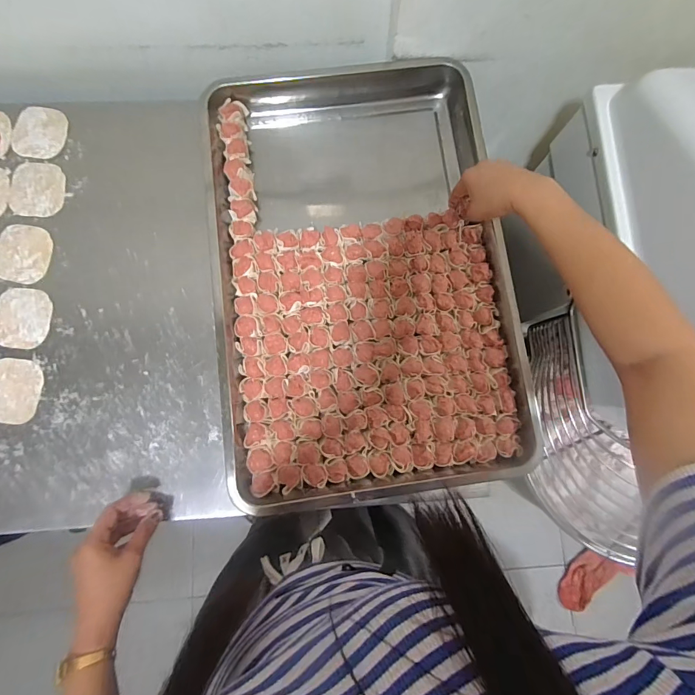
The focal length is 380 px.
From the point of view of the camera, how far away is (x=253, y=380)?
50.6cm

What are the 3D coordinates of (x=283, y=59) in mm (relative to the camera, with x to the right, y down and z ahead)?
(-93, -432, 551)

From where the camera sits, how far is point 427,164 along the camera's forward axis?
568 millimetres

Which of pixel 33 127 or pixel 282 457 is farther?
pixel 33 127

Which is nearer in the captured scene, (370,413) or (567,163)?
(370,413)

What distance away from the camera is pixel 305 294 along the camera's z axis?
51.8cm

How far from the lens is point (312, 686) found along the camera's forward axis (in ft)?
0.723

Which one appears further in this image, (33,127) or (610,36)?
(33,127)

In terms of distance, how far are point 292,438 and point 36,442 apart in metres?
0.337

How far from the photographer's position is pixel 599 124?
490 mm

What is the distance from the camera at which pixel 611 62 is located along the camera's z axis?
55.3 cm

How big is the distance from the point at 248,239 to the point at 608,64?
62.5cm

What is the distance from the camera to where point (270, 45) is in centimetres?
53.2

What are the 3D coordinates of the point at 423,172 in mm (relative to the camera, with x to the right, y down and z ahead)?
(119, -271, 568)

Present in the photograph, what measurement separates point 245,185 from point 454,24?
352mm

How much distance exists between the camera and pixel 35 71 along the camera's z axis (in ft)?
1.763

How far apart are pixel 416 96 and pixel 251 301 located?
0.403 metres

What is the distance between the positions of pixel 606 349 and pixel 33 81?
2.638 feet

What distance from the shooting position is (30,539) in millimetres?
1778

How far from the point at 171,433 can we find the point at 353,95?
1.858 feet

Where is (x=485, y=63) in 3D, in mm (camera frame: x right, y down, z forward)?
(212, -434, 545)
